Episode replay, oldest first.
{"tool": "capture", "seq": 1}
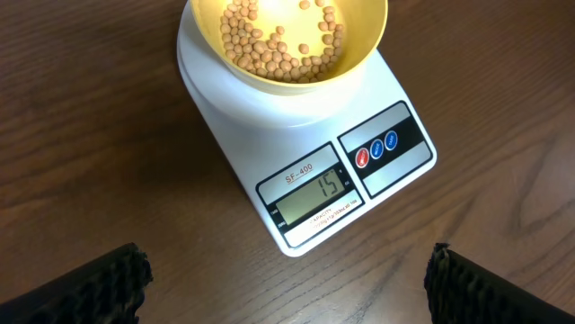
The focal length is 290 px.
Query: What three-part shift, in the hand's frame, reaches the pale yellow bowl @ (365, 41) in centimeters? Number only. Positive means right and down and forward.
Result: 4.9, -6.0, 13.3
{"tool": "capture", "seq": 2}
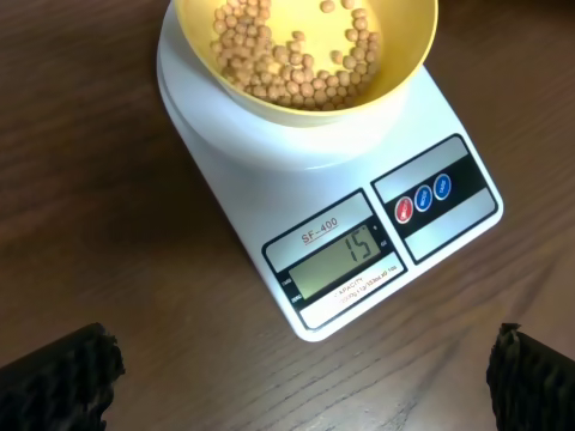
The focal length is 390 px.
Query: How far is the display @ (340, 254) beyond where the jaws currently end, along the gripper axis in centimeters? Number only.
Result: 11.6
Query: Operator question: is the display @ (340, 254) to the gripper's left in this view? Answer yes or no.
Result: no
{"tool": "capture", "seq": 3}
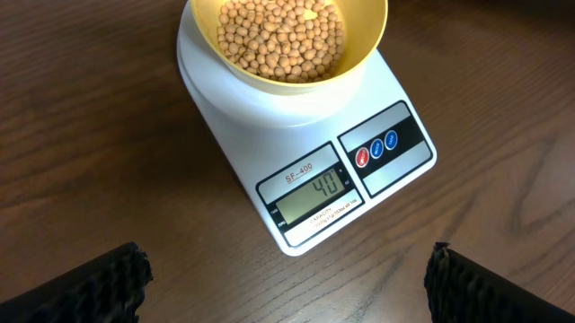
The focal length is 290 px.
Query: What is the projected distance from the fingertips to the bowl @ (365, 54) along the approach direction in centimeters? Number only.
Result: 11.5
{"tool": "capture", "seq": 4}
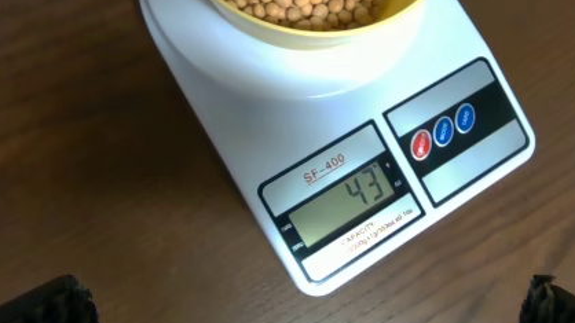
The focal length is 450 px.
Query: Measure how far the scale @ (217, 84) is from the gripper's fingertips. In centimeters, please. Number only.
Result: 14.4
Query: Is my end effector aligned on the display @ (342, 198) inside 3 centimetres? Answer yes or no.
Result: no
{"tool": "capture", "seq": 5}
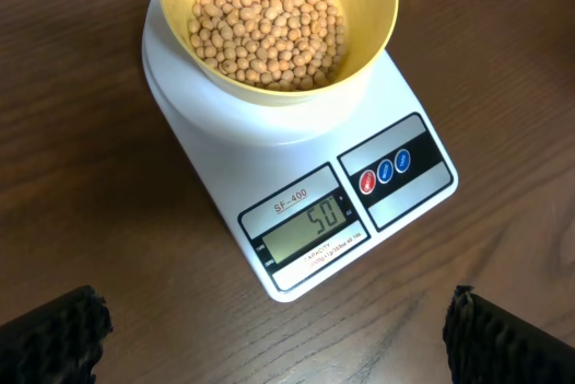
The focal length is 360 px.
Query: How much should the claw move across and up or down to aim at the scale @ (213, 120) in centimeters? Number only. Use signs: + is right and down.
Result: -3.9, -1.5
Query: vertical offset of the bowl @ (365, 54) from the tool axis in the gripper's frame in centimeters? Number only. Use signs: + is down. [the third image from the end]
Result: -5.3
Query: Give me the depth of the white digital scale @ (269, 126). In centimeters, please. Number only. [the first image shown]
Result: 21.5
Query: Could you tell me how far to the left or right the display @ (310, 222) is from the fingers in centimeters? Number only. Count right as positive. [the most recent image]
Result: 1.9
